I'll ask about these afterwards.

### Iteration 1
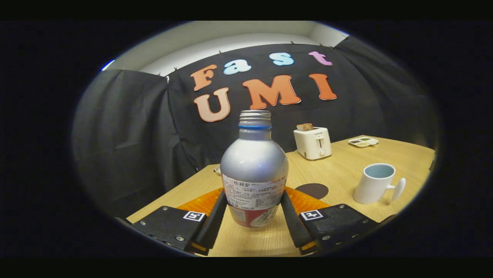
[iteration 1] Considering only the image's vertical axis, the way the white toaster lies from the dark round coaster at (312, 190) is up.
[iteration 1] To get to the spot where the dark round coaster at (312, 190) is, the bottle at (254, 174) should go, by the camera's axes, 18.0 centimeters right, 13.0 centimeters down and 21.9 centimeters forward.

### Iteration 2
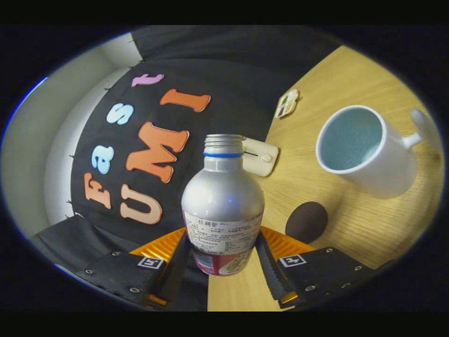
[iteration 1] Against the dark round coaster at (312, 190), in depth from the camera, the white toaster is farther.
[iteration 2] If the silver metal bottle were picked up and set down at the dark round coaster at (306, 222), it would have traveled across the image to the right.
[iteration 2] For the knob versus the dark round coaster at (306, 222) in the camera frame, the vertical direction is up.
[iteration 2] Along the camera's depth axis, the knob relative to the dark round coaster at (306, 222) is farther.
